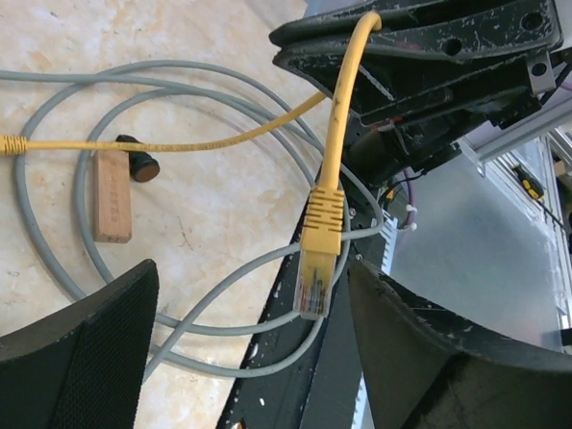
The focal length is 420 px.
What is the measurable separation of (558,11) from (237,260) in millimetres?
277

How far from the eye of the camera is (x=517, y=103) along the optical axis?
31.7 cm

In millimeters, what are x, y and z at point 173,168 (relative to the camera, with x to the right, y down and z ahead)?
(-102, -41, 370)

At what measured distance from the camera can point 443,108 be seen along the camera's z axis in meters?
0.236

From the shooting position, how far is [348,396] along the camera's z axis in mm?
380

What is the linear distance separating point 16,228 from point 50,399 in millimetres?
250

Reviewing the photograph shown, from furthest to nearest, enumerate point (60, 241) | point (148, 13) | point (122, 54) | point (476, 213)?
point (476, 213) > point (148, 13) > point (122, 54) > point (60, 241)

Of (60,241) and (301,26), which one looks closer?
(301,26)

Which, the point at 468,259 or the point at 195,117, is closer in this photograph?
the point at 195,117

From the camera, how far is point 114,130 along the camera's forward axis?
0.347m

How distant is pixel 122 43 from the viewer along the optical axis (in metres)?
0.391

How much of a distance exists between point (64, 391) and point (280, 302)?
1.039 ft

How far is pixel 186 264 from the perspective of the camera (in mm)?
339

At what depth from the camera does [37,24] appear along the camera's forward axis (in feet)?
1.119

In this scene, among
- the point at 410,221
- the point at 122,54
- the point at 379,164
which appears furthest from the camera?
the point at 410,221

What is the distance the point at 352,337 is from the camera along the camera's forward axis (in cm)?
41.3

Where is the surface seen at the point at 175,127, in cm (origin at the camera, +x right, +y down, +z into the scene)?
(-10.6, -8.3, 39.0)

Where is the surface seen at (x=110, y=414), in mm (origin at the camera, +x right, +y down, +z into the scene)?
(-41, 47, 94)

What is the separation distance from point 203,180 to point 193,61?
14.8cm

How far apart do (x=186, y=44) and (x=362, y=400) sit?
40.6 centimetres

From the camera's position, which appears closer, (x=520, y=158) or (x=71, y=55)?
(x=71, y=55)

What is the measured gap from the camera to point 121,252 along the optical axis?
12.13 inches

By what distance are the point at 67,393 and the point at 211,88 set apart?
410 mm
